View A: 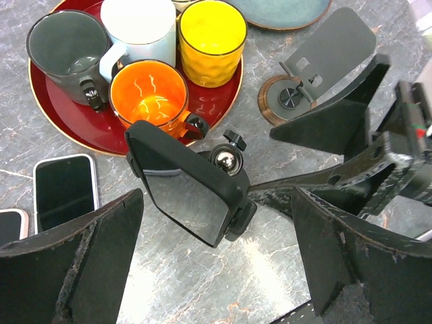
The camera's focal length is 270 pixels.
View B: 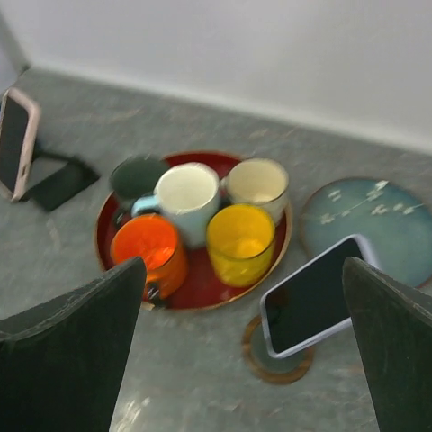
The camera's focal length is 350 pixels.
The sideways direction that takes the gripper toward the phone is right.
